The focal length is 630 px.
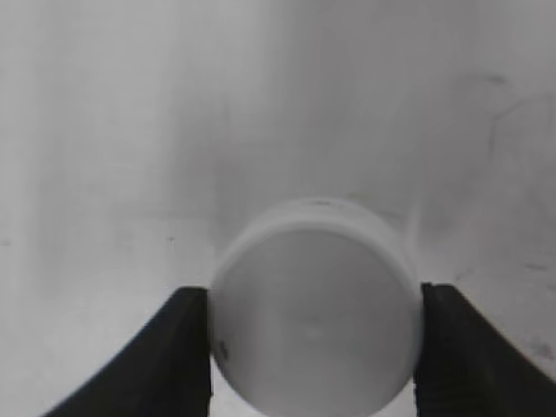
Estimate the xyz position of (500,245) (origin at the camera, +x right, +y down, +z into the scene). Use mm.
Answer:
(45, 8, 127)

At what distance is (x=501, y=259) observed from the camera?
12.8cm

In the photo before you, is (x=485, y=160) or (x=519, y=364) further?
(x=485, y=160)

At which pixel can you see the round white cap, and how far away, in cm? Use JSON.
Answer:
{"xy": [313, 328], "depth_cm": 11.3}

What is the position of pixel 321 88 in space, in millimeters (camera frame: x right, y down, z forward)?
(8, -24, 123)

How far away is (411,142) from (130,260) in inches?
2.49

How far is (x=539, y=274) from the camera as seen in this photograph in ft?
0.418

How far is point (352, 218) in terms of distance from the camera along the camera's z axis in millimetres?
118

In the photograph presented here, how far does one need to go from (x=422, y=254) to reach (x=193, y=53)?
0.200ft

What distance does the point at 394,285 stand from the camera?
0.111 m

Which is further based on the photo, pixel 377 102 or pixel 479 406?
pixel 377 102

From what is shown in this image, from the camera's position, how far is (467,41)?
118 mm

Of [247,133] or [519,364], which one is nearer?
[519,364]

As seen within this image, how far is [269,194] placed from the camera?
0.129 metres

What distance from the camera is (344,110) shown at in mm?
124

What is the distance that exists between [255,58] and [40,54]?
42 mm

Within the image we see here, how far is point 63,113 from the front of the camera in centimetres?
13.0

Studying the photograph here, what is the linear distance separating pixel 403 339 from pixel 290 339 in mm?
20
